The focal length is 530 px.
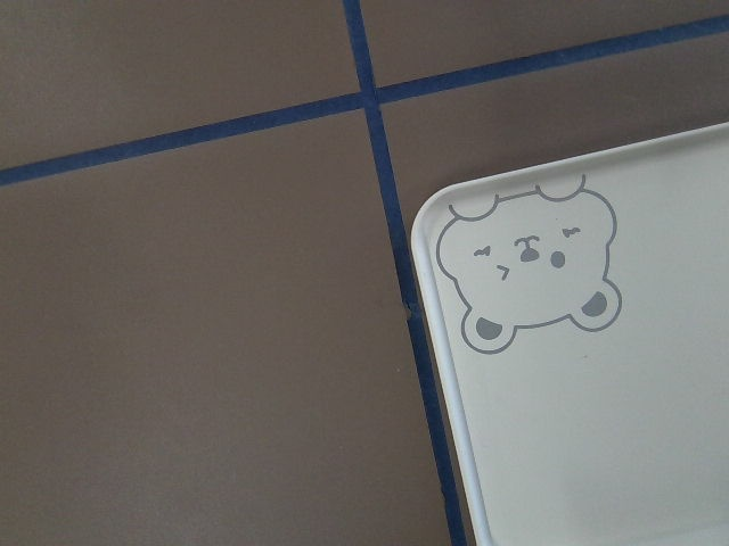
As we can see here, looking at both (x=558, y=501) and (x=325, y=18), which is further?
(x=558, y=501)

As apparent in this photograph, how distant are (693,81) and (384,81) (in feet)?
0.619

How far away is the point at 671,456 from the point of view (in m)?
0.343

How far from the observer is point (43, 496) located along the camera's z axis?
0.355 meters

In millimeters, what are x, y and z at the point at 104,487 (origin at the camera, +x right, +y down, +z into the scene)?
(-175, 142, 354)

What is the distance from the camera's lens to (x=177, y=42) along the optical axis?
32.5cm

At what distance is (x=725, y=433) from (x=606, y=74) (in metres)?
0.242

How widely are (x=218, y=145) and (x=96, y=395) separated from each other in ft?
0.598

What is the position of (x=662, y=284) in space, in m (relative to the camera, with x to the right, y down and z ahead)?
(0.187, 0.006, 0.333)

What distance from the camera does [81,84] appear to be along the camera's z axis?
328mm

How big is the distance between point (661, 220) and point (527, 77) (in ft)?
0.397

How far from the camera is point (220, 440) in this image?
0.350 m

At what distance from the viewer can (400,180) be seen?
0.331 m

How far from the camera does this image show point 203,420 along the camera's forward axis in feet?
1.143

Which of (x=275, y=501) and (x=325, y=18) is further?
(x=275, y=501)

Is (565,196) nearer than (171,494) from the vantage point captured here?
Yes

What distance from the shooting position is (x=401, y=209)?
333mm

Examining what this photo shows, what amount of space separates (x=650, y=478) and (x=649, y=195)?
0.184m

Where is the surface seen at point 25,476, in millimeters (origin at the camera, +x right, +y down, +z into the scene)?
(-228, 135, 354)

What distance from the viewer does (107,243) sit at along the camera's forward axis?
33.8 cm

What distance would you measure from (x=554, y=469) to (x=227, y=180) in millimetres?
281
